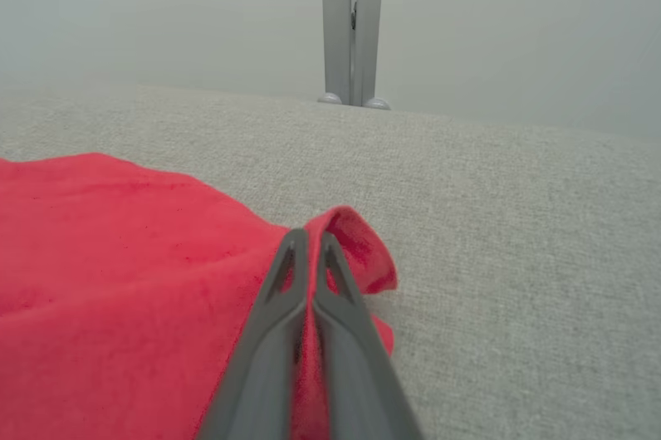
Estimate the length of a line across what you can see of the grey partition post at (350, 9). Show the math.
Real span ≈ 7.3 cm
Endpoints: (323, 9), (379, 9)
Apparent span = 379 − 323 = 56 px
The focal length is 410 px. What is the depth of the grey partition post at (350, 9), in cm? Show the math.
Distance from the camera = focal length × real span / apparent span = 410 × 7.3 / 56 = 53.4 cm
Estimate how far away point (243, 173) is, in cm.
23.4
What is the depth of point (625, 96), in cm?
48.5
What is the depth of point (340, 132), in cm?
27.6
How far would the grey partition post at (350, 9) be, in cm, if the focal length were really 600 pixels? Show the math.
Distance from the camera = focal length × real span / apparent span = 600 × 7.3 / 56 = 78.2 cm
